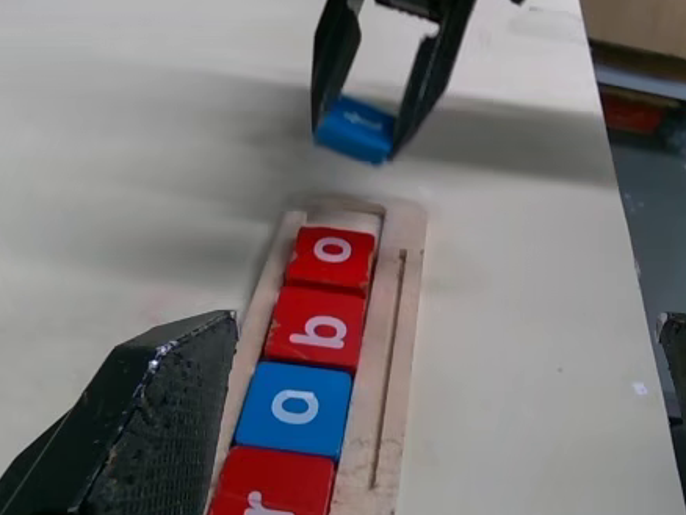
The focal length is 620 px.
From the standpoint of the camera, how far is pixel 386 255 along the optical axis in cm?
25.6

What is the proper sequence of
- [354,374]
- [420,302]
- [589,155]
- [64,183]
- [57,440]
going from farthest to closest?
[589,155] > [64,183] > [420,302] > [354,374] > [57,440]

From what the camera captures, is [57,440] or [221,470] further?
[221,470]

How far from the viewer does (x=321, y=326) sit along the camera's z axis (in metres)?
0.220

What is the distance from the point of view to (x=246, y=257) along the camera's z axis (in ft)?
0.842

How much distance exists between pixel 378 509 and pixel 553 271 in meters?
0.137

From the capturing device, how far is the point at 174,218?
270mm

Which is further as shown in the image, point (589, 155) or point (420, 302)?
point (589, 155)

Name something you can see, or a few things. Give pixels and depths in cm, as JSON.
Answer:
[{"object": "wooden tray", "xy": [389, 428], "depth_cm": 19.6}]

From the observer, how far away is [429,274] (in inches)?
10.08

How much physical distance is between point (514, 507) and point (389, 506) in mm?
39

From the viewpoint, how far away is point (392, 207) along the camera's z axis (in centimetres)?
28.0

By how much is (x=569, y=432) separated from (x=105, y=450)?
0.177 metres

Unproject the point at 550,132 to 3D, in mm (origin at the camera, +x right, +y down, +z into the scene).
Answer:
(119, -72, 350)

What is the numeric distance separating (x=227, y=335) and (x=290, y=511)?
89 millimetres

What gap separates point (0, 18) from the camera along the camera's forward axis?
1.293 feet

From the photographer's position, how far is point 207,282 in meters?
0.245

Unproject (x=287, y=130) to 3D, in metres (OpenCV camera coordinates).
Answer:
(-0.028, -0.065, 0.326)
